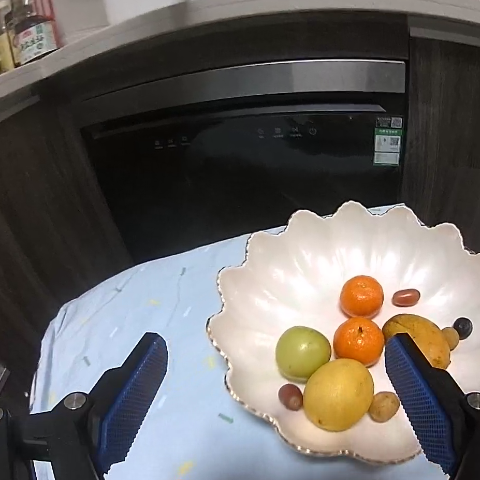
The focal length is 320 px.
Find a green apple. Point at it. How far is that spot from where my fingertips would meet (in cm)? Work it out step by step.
Where the fingertips would meet: at (275, 334), depth ≈ 13.1 cm
Green apple: at (304, 348), depth ≈ 25.3 cm
Ahead = object depth - fingertip depth = 25.3 - 13.1 = 12.2 cm
Right of the fingertips ≈ 2.4 cm
Down from the fingertips ≈ 4.5 cm
Distance = √(ahead² + right² + down²) = √(12.2² + 2.4² + 4.5²) = 13.2 cm
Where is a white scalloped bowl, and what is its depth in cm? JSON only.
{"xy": [289, 281], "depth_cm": 34.4}
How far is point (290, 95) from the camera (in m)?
0.440
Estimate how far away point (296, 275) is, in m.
0.349
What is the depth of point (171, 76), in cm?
43.5
